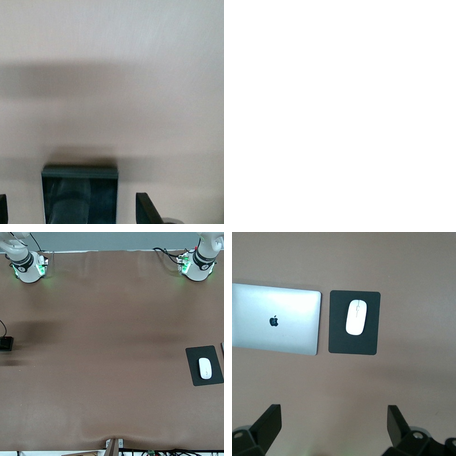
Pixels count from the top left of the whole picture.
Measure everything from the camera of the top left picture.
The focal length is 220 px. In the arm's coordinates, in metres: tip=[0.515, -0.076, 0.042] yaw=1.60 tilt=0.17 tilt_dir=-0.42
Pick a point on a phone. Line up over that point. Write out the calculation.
Phone: pixel (81, 203)
Spot straight below the gripper: (77, 170)
Gap right in the picture ~ 0.003 m
Gap up in the picture ~ -0.034 m
Picture right, in the arm's axes = (cos(yaw), sin(yaw)) = (cos(1.60), sin(1.60)) = (-0.029, 1.000)
Picture up, in the arm's axes = (-sin(yaw), cos(yaw)) = (-1.000, -0.029)
Move = gap right * picture right + gap up * picture up = 0.003 * (-0.029, 1.000) + (-0.034) * (-1.000, -0.029) = (0.034, 0.004) m
Goal = tip + move = (0.515, -0.076) + (0.034, 0.004) = (0.549, -0.072) m
Length of the move = sqrt(0.034**2 + 0.004**2) = 0.034 m
Lined up already (within 0.02 m)? 0.034 >= 0.02, so no
